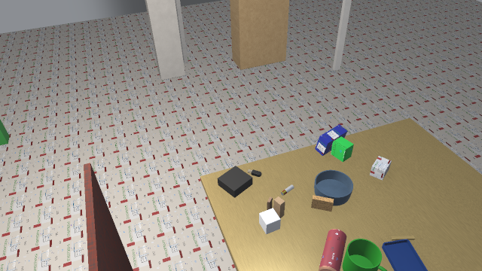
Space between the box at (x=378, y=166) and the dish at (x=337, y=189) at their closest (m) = 0.103
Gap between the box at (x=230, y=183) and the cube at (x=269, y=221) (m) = 0.127
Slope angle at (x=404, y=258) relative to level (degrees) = 0
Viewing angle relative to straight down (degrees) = 51
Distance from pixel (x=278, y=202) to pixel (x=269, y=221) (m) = 0.066
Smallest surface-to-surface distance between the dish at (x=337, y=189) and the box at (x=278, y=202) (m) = 0.132
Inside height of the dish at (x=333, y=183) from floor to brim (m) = 0.039
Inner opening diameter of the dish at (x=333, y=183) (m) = 0.116
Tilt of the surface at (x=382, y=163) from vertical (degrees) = 90
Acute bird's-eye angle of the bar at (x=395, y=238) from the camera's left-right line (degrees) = 1
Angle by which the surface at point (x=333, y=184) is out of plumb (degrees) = 90
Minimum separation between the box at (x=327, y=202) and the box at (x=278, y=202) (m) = 0.094
